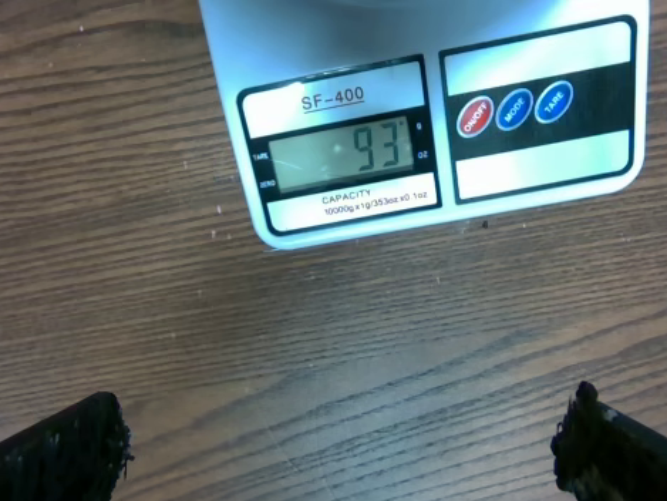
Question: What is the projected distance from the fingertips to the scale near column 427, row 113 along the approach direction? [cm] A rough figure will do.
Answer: about 10 cm

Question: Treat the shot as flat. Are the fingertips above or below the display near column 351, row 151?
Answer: below

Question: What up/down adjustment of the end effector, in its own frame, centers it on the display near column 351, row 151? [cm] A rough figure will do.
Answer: 3 cm up

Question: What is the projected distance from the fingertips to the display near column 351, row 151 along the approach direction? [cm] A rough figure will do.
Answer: about 10 cm

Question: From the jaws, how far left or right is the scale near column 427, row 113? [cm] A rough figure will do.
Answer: 3 cm to the right

